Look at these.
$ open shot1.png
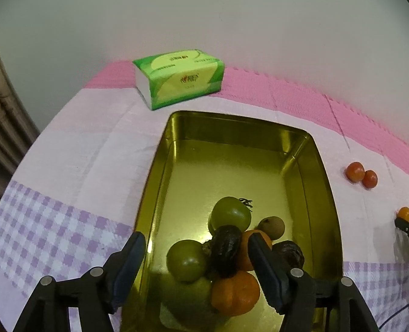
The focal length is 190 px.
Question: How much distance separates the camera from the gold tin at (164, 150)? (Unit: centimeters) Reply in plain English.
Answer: The depth is 19.2 centimeters.

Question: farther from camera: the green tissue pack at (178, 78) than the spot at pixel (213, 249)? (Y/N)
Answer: Y.

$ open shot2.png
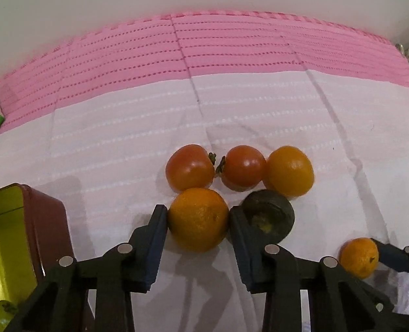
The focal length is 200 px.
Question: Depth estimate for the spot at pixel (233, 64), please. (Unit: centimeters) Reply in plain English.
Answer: I'd say 20.0 centimeters.

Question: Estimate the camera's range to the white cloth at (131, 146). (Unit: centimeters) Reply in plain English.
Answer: Looks like 16.0 centimeters.

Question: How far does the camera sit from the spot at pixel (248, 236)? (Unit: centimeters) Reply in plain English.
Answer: Maybe 8.6 centimeters.

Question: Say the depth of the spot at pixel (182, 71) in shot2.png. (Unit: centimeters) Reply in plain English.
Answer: The spot at pixel (182, 71) in shot2.png sits about 19.4 centimeters away.

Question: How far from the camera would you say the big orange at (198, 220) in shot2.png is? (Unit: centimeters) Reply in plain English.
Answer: Maybe 10.9 centimeters.

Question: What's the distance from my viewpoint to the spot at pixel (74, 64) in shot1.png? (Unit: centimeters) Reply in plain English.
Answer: I'd estimate 42.5 centimeters.

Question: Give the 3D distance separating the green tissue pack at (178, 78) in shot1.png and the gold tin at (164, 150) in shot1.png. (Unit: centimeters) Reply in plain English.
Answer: Looks like 13.7 centimeters.

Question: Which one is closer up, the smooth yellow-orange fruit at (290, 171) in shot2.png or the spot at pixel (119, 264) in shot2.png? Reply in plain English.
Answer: The closer one is the spot at pixel (119, 264) in shot2.png.

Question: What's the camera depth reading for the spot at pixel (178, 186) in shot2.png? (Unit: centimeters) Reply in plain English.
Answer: The depth is 13.1 centimeters.

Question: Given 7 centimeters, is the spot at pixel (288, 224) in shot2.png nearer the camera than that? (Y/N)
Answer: N.

